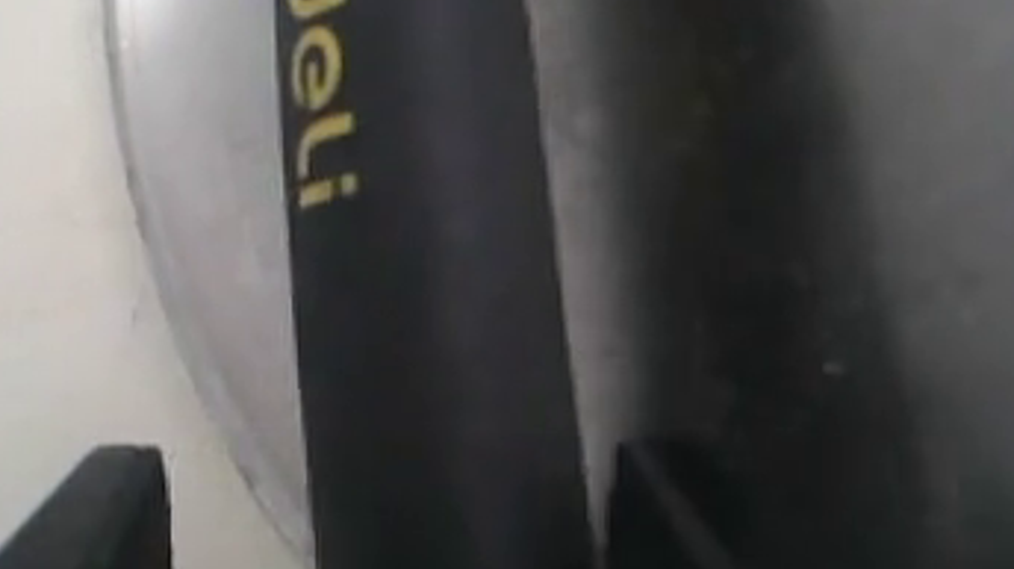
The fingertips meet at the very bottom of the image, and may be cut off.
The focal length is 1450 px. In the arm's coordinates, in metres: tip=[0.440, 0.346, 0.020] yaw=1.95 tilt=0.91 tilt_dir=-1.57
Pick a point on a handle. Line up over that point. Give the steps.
Handle: at (414, 231)
Spot straight below the gripper: (394, 554)
Gap right in the picture: about 0.002 m
Gap up in the picture: about 0.026 m
Picture right, in the arm's axes = (cos(yaw), sin(yaw)) = (cos(1.95), sin(1.95)) = (-0.370, 0.929)
Picture up, in the arm's axes = (-sin(yaw), cos(yaw)) = (-0.929, -0.370)
Move = gap right * picture right + gap up * picture up = 0.002 * (-0.370, 0.929) + 0.026 * (-0.929, -0.370) = (-0.025, -0.008) m
Target = tip + move = (0.440, 0.346) + (-0.025, -0.008) = (0.415, 0.338) m
Length of the move = sqrt((-0.025)^2 + (-0.008)^2) = 0.026 m
Lined up before moving (within 0.02 m)? 0.026 >= 0.02, so no
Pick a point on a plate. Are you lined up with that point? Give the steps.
Plate: at (909, 84)
Spot straight below the gripper: (394, 554)
Gap right in the picture: about 0.021 m
Gap up in the picture: about 0.040 m
Picture right, in the arm's axes = (cos(yaw), sin(yaw)) = (cos(1.95), sin(1.95)) = (-0.370, 0.929)
Picture up, in the arm's axes = (-sin(yaw), cos(yaw)) = (-0.929, -0.370)
Move = gap right * picture right + gap up * picture up = 0.021 * (-0.370, 0.929) + 0.040 * (-0.929, -0.370) = (-0.045, 0.005) m
Target = tip + move = (0.440, 0.346) + (-0.045, 0.005) = (0.395, 0.351) m
Length of the move = sqrt((-0.045)^2 + 0.005^2) = 0.045 m
Lined up (within 0.02 m)? 0.045 >= 0.02, so no
